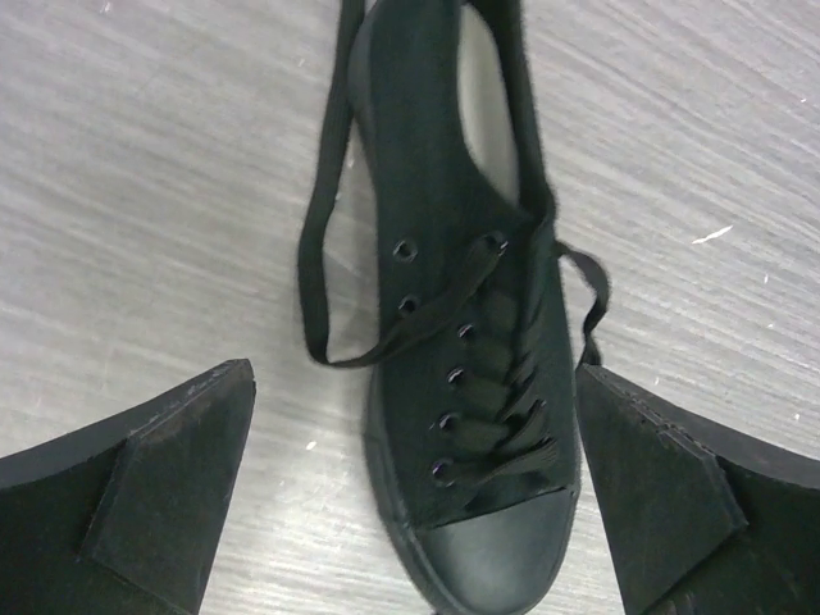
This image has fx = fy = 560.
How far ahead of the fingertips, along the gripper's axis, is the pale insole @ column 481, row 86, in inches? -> About 4.0in
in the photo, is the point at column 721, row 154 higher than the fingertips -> Yes
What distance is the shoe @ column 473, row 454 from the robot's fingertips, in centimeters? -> About 6.0cm
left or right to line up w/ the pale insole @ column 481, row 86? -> Right
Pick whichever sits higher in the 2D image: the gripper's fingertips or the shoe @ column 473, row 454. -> The gripper's fingertips
